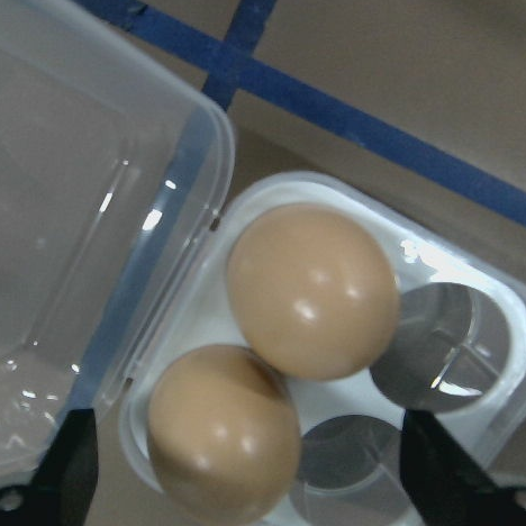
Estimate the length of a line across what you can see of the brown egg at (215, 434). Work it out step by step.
Physical size ≈ 3.9 cm
Opposite edges: (148, 434), (299, 434)
Size in the image = 299 - 148 = 151 px
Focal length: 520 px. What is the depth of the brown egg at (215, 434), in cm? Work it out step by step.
Distance = focal length * physical size / size in the image = 520 * 3.9 / 151 = 13.4 cm
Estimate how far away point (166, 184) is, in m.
0.166
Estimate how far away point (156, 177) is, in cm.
16.5
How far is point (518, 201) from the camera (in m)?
0.168
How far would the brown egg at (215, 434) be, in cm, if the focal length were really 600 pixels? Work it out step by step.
Distance = focal length * physical size / size in the image = 600 * 3.9 / 151 = 15.5 cm
